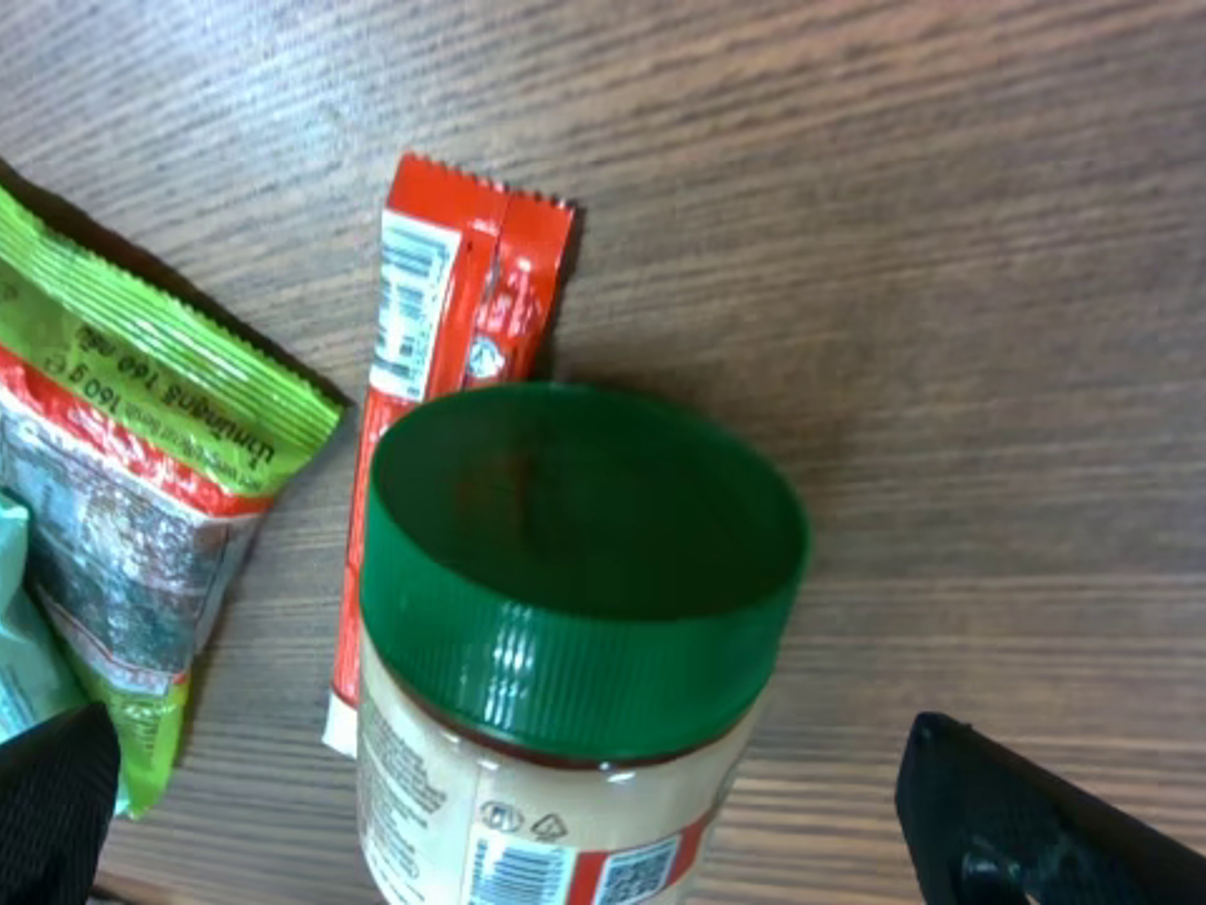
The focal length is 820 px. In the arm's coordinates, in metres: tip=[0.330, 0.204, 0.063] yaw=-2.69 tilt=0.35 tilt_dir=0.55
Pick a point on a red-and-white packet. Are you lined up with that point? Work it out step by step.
Red-and-white packet: at (473, 235)
Where the gripper would land: (528, 703)
Gap right in the picture: about -0.032 m
Gap up in the picture: about 0.043 m
Picture right, in the arm's axes = (cos(yaw), sin(yaw)) = (cos(-2.69), sin(-2.69)) = (-0.900, -0.436)
Picture up, in the arm's axes = (-sin(yaw), cos(yaw)) = (0.436, -0.900)
Move = gap right * picture right + gap up * picture up = -0.032 * (-0.900, -0.436) + 0.043 * (0.436, -0.900) = (0.048, -0.025) m
New position = tip + move = (0.330, 0.204) + (0.048, -0.025) = (0.378, 0.179) m
Length of the move = sqrt(0.048^2 + (-0.025)^2) = 0.054 m
Lined up (within 0.02 m)? 0.054 >= 0.02, so no
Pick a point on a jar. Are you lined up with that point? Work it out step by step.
Jar: at (591, 536)
Where the gripper would land: (528, 703)
Gap right in the picture: about 0.003 m
Gap up in the picture: about 0.015 m
Picture right, in the arm's axes = (cos(yaw), sin(yaw)) = (cos(-2.69), sin(-2.69)) = (-0.900, -0.436)
Picture up, in the arm's axes = (-sin(yaw), cos(yaw)) = (0.436, -0.900)
Move = gap right * picture right + gap up * picture up = 0.003 * (-0.900, -0.436) + 0.015 * (0.436, -0.900) = (0.004, -0.015) m
New position = tip + move = (0.330, 0.204) + (0.004, -0.015) = (0.334, 0.189) m
Length of the move = sqrt(0.004^2 + (-0.015)^2) = 0.016 m
Lined up (within 0.02 m)? 0.016 < 0.02, so yes
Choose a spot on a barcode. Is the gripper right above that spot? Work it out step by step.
Barcode: at (418, 242)
Where the gripper would land: (528, 703)
Gap right in the picture: about -0.043 m
Gap up in the picture: about 0.042 m
Picture right, in the arm's axes = (cos(yaw), sin(yaw)) = (cos(-2.69), sin(-2.69)) = (-0.900, -0.436)
Picture up, in the arm's axes = (-sin(yaw), cos(yaw)) = (0.436, -0.900)
Move = gap right * picture right + gap up * picture up = -0.043 * (-0.900, -0.436) + 0.042 * (0.436, -0.900) = (0.057, -0.019) m
New position = tip + move = (0.330, 0.204) + (0.057, -0.019) = (0.387, 0.185) m
Length of the move = sqrt(0.057^2 + (-0.019)^2) = 0.060 m
Lined up (within 0.02 m)? 0.060 >= 0.02, so no
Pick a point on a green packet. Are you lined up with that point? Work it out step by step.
Green packet: at (8, 365)
Where the gripper would land: (528, 703)
Gap right in the picture: about -0.133 m
Gap up in the picture: about 0.013 m
Picture right, in the arm's axes = (cos(yaw), sin(yaw)) = (cos(-2.69), sin(-2.69)) = (-0.900, -0.436)
Picture up, in the arm's axes = (-sin(yaw), cos(yaw)) = (0.436, -0.900)
Move = gap right * picture right + gap up * picture up = -0.133 * (-0.900, -0.436) + 0.013 * (0.436, -0.900) = (0.125, 0.046) m
New position = tip + move = (0.330, 0.204) + (0.125, 0.046) = (0.455, 0.250) m
Length of the move = sqrt(0.125^2 + 0.046^2) = 0.133 m
Lined up (within 0.02 m)? 0.133 >= 0.02, so no
